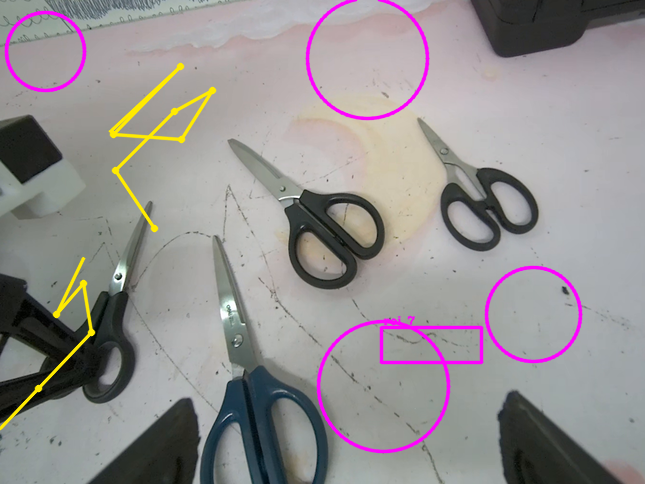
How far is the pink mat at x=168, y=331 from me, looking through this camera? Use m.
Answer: 0.228
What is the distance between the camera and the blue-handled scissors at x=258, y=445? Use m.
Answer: 0.179
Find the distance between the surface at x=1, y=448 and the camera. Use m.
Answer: 0.219
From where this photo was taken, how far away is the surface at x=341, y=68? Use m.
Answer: 0.304
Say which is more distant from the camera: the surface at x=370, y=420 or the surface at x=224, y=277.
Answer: surface at x=224, y=277
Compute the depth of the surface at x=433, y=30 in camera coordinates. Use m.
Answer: 0.300
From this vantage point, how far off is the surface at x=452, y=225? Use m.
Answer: 0.209
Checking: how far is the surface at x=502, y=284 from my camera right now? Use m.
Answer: 0.189
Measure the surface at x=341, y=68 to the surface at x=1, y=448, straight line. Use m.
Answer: 0.360
